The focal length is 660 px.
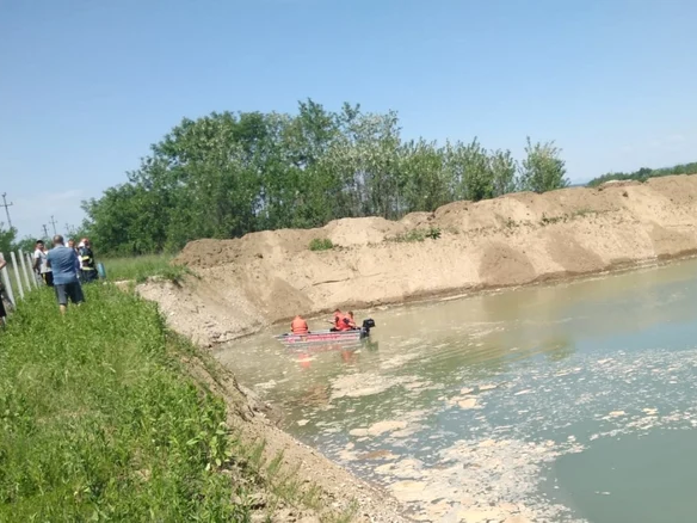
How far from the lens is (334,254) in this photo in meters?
33.9

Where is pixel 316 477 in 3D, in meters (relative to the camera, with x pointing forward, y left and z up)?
(8.22, 0.39, -2.68)

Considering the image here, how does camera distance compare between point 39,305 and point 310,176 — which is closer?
point 39,305

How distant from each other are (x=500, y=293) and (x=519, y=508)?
22.4 meters

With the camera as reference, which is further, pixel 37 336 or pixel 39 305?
pixel 39 305

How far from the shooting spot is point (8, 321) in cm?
1238

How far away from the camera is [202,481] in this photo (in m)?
5.68

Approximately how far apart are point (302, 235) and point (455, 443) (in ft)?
85.4

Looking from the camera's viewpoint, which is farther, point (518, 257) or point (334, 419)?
point (518, 257)

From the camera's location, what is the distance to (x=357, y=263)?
33.4m

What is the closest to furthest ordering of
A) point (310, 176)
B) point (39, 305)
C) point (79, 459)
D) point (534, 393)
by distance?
point (79, 459) → point (534, 393) → point (39, 305) → point (310, 176)

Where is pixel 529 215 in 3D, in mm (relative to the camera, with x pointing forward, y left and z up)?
(36428, -10000, 2543)

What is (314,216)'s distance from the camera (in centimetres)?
4233

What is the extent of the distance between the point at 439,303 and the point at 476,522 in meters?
21.3

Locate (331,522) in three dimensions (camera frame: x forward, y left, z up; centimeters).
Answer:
(644, 17, -254)

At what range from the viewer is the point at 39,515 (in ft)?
15.8

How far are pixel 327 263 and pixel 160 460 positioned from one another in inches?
1086

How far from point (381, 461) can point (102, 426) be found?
477 cm

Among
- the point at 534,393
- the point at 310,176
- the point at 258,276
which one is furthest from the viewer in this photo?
the point at 310,176

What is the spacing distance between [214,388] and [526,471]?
492 cm

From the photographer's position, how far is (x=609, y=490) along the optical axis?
8.08 m

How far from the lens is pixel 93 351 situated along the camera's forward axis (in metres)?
9.35

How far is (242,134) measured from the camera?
6495cm
